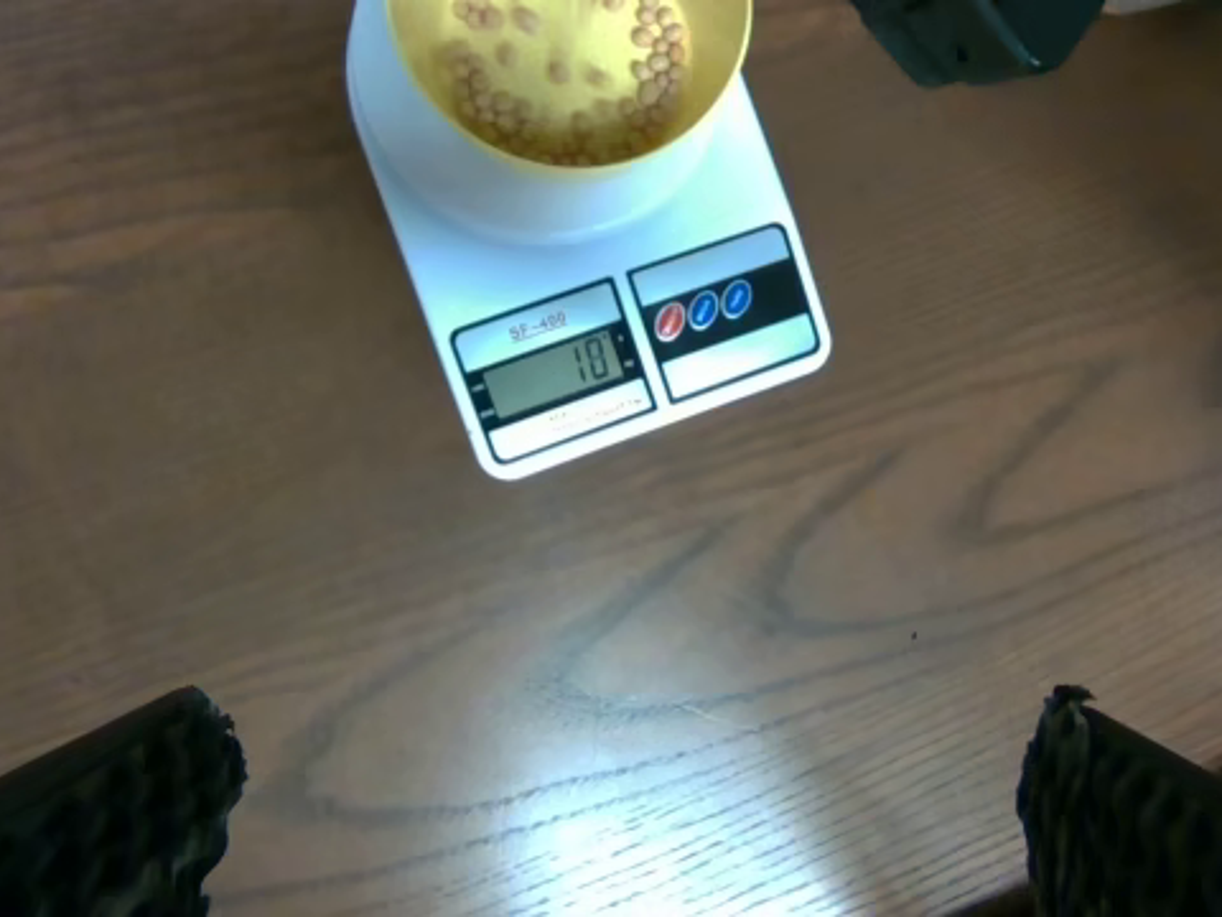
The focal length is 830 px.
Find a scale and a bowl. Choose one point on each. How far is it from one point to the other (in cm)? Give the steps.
Scale: at (617, 291), depth ≈ 32.6 cm
Bowl: at (571, 80), depth ≈ 30.5 cm
Difference across the image ≈ 7.6 cm
Depth difference = 32.6 − 30.5 = 2.1 cm
Distance = √(difference across the image² + depth difference²) = √(7.6² + 2.1²) = 7.9 cm
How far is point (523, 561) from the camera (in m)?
0.340
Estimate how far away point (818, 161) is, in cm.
36.1
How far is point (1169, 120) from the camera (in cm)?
38.2
